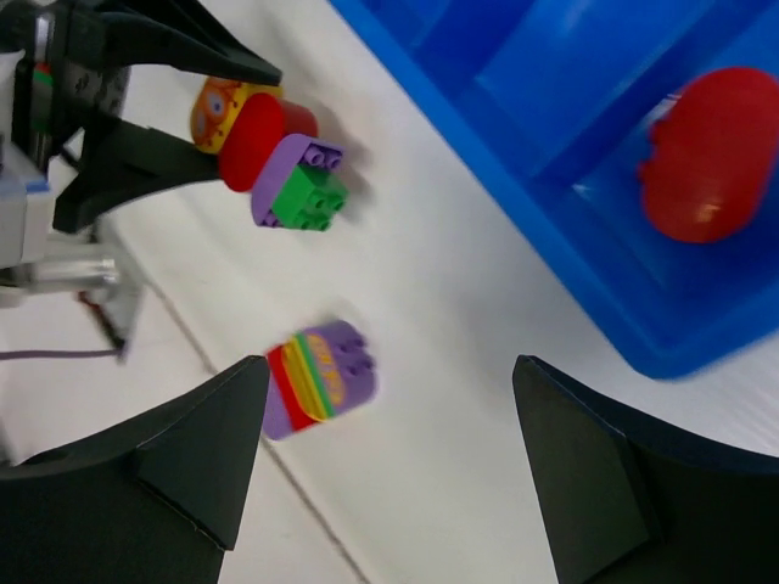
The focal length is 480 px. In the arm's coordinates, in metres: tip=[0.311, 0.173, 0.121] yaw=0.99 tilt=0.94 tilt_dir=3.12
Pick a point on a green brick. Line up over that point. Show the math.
Green brick: pixel (312, 195)
Where the gripper would land: (537, 317)
Offset right in the image ≈ -0.109 m
Offset up in the image ≈ 0.066 m
Image right, in the arm's axes = (cos(yaw), sin(yaw)) = (cos(0.99), sin(0.99)) = (0.549, 0.836)
Image up, in the arm's axes = (-sin(yaw), cos(yaw)) = (-0.836, 0.549)
Move = offset right × image right + offset up × image up = -0.109 × (0.549, 0.836) + 0.066 × (-0.836, 0.549) = (-0.115, -0.055) m
Goal = tip + move = (0.311, 0.173) + (-0.115, -0.055) = (0.196, 0.118) m
Distance to move = √((-0.115)² + (-0.055)²) = 0.127 m
Lined up already (within 0.02 m)? 0.127 ≥ 0.02, so no
